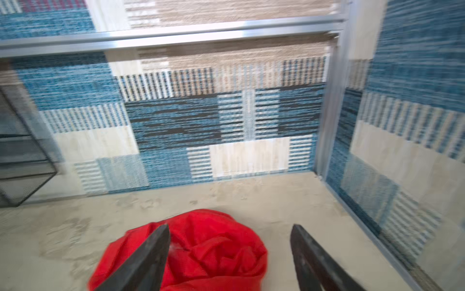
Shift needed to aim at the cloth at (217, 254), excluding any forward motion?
left by 1.7 centimetres, then down by 15.9 centimetres
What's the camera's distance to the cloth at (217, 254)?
roughly 24.3 centimetres
